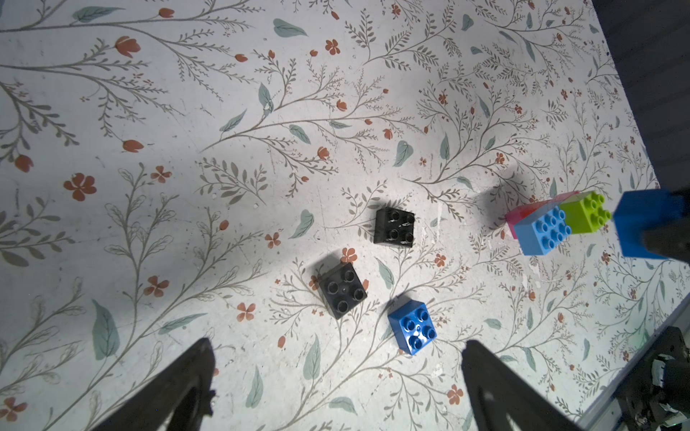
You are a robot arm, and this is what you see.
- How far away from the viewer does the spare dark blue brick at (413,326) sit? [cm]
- about 20.9 cm
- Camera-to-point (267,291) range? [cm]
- about 19.2 cm
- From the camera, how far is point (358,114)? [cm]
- about 24.8 cm
